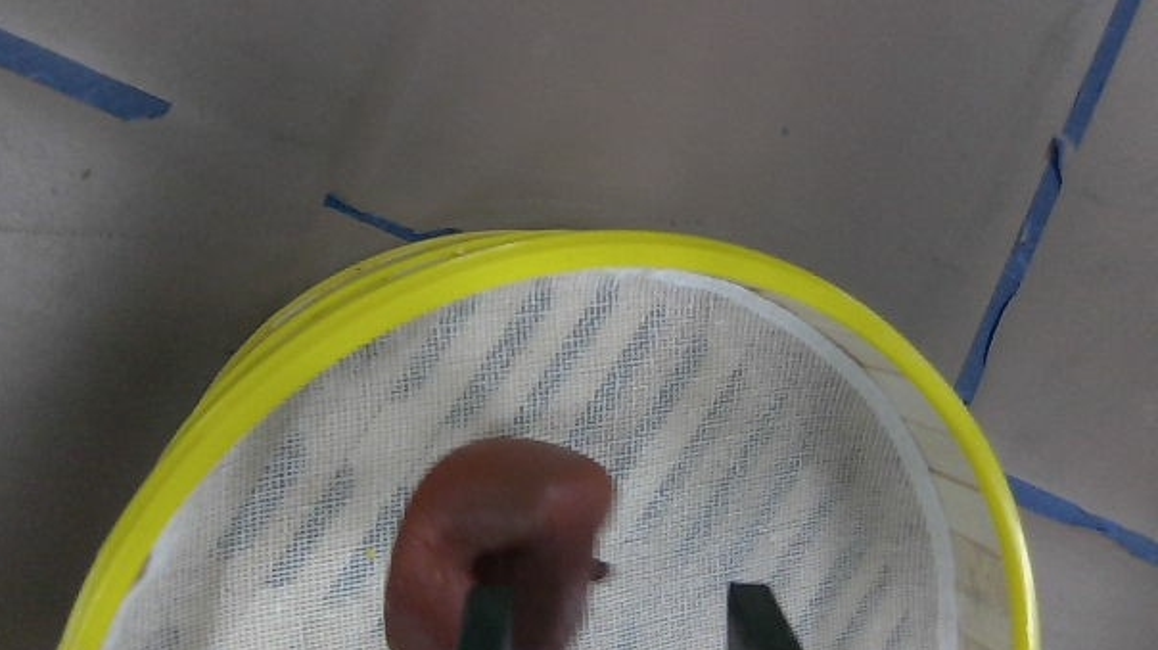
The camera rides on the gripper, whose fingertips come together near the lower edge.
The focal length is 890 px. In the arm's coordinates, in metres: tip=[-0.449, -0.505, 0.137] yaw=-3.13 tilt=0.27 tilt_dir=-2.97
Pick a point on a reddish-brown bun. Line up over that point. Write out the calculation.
Reddish-brown bun: at (505, 509)
Where the gripper would land: (586, 605)
Offset right in the picture ≈ -0.016 m
Offset up in the picture ≈ 0.022 m
Picture right, in the arm's axes = (cos(yaw), sin(yaw)) = (cos(-3.13), sin(-3.13)) = (-1.000, -0.012)
Picture up, in the arm's axes = (-sin(yaw), cos(yaw)) = (0.012, -1.000)
Move = offset right × picture right + offset up × picture up = -0.016 × (-1.000, -0.012) + 0.022 × (0.012, -1.000) = (0.016, -0.022) m
New position = tip + move = (-0.449, -0.505) + (0.016, -0.022) = (-0.433, -0.527) m
Length of the move = √(0.016² + (-0.022)²) = 0.027 m
Lined up to begin with (within 0.02 m)? 0.027 ≥ 0.02, so no
